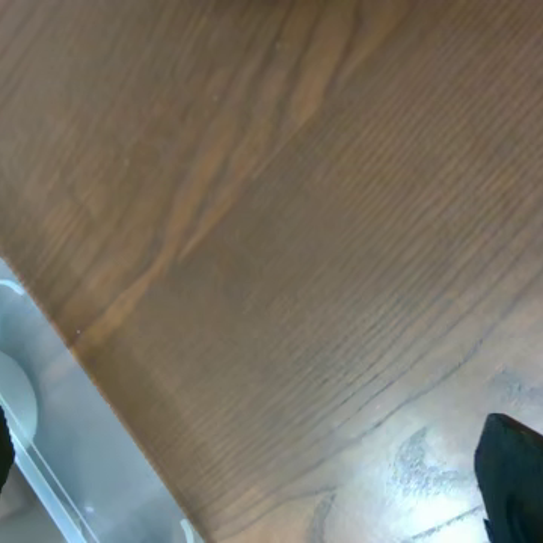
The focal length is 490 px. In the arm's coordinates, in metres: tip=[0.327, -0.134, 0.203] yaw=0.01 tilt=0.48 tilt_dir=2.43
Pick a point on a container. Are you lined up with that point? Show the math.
Container: pixel (95, 506)
Going straight down, the gripper lands at: (368, 288)
Gap right in the image ≈ -0.206 m
Gap up in the image ≈ -0.192 m
Image right, in the arm's axes = (cos(yaw), sin(yaw)) = (cos(0.01), sin(0.01)) = (1.000, 0.010)
Image up, in the arm's axes = (-sin(yaw), cos(yaw)) = (-0.010, 1.000)
Move = gap right × image right + gap up × image up = -0.206 × (1.000, 0.010) + (-0.192) × (-0.010, 1.000) = (-0.204, -0.194) m
Goal = tip + move = (0.327, -0.134) + (-0.204, -0.194) = (0.123, -0.328) m
Distance to move = √((-0.204)² + (-0.194)²) = 0.282 m
Lined up (within 0.02 m)? 0.282 ≥ 0.02, so no
